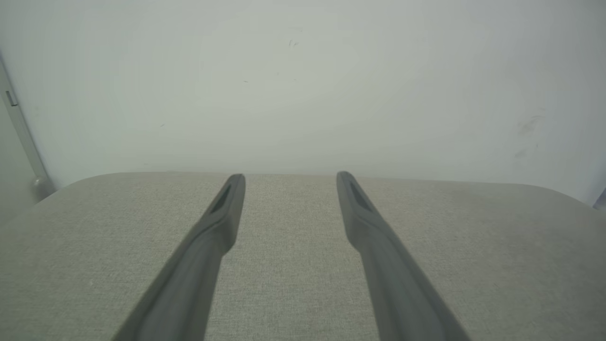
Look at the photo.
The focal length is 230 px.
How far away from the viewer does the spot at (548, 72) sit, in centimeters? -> Somewhere near 62.2 centimeters.
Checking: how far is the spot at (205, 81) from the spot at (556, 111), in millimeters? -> Approximately 1029 millimeters.
